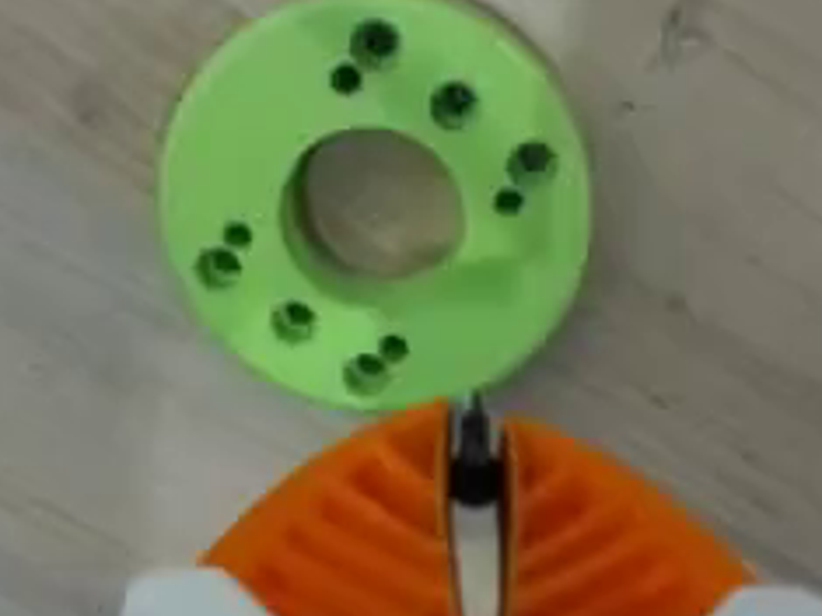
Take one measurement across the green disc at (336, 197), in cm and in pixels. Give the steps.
True size ≈ 8.7 cm
Endpoints: (162, 197), (589, 197)
Size in the image = 589 - 162 = 427 px
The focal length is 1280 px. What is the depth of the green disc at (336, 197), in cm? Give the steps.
Distance from the camera = focal length · true size / size in the image = 1280 · 8.7 / 427 = 26.1 cm
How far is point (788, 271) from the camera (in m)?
0.278
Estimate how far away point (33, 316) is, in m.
0.293
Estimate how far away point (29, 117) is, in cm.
27.5
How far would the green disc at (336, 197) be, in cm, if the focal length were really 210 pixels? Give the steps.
Distance from the camera = focal length · true size / size in the image = 210 · 8.7 / 427 = 4.3 cm
